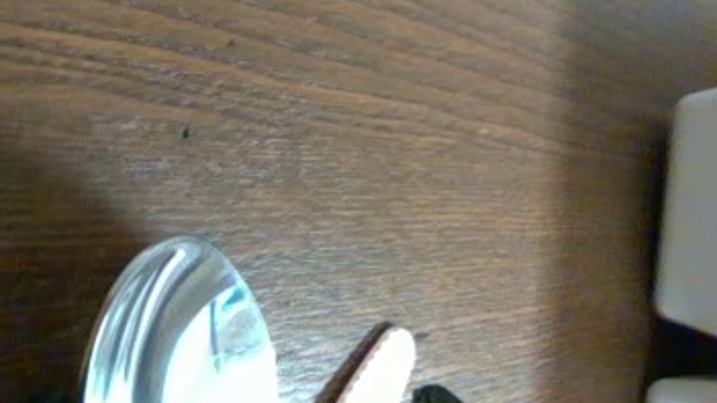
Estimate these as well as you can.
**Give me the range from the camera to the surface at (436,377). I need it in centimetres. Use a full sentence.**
Measured from the camera, the surface at (436,377) is 16.5 centimetres away.

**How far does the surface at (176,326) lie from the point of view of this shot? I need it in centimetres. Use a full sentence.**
In this image, the depth of the surface at (176,326) is roughly 9.6 centimetres.

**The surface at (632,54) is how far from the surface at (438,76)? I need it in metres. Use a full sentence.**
Between the surface at (438,76) and the surface at (632,54), the distance is 0.117 metres.

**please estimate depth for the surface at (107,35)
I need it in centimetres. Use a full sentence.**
Measured from the camera, the surface at (107,35) is 9.9 centimetres away.

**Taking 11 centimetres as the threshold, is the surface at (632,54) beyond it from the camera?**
Yes.

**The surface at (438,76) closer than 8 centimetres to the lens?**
No.

